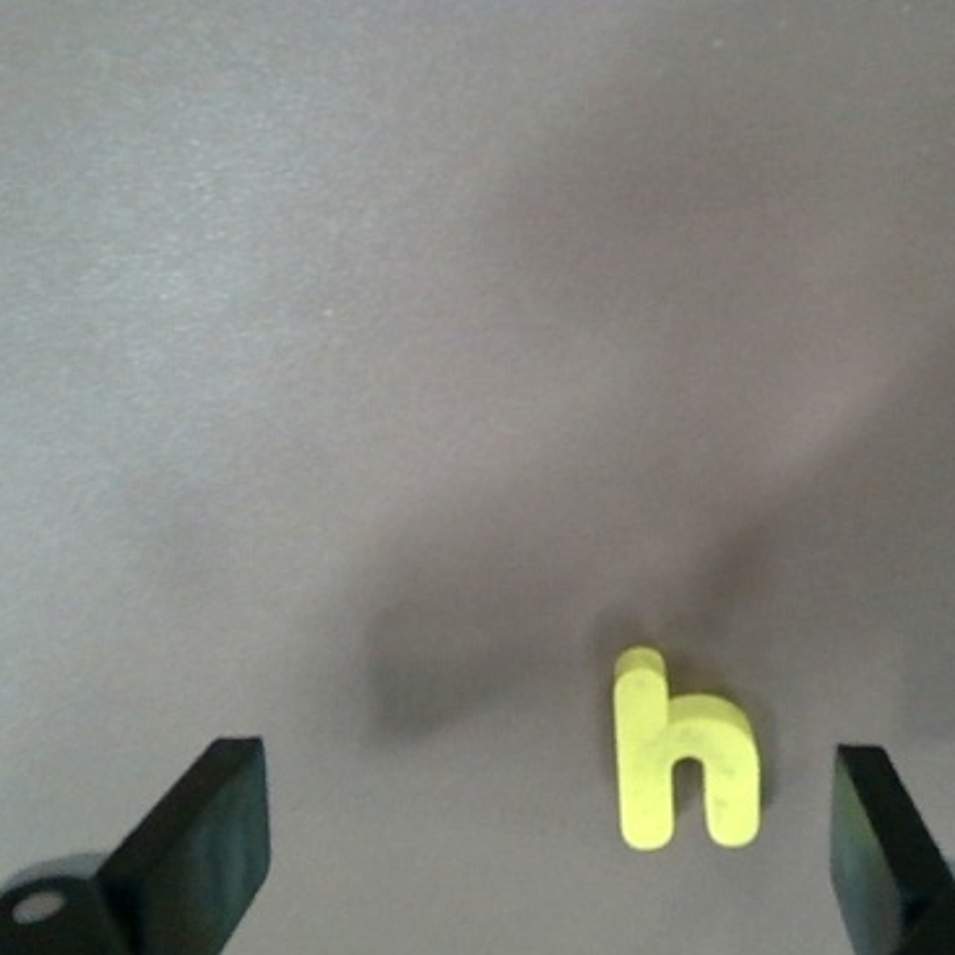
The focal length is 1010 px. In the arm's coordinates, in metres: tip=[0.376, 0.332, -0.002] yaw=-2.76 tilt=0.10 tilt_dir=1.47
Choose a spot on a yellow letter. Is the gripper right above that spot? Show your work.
Yellow letter: pixel (662, 727)
Going straight down, the gripper lands at: (564, 744)
Offset right in the picture ~ 0.016 m
Offset up in the picture ~ 0.008 m
Picture right, in the arm's axes = (cos(yaw), sin(yaw)) = (cos(-2.76), sin(-2.76)) = (-0.928, -0.372)
Picture up, in the arm's axes = (-sin(yaw), cos(yaw)) = (0.372, -0.928)
Move = offset right * picture right + offset up * picture up = 0.016 * (-0.928, -0.372) + 0.008 * (0.372, -0.928) = (-0.012, -0.013) m
Goal = tip + move = (0.376, 0.332) + (-0.012, -0.013) = (0.364, 0.319) m
Length of the move = sqrt((-0.012)**2 + (-0.013)**2) = 0.018 m
Lined up (within 0.02 m)? 0.018 < 0.02, so yes
